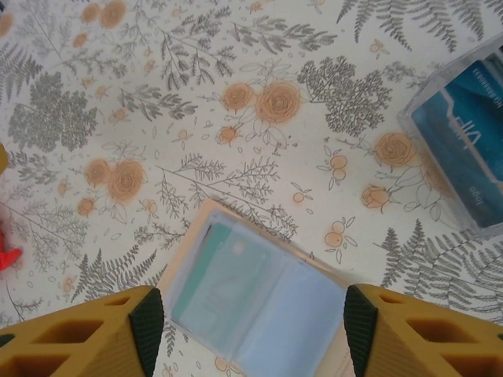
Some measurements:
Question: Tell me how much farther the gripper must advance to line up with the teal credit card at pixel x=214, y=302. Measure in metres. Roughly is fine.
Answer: approximately 0.11m

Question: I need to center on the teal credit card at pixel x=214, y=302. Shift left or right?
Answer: left

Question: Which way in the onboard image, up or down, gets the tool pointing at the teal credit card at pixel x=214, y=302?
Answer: down

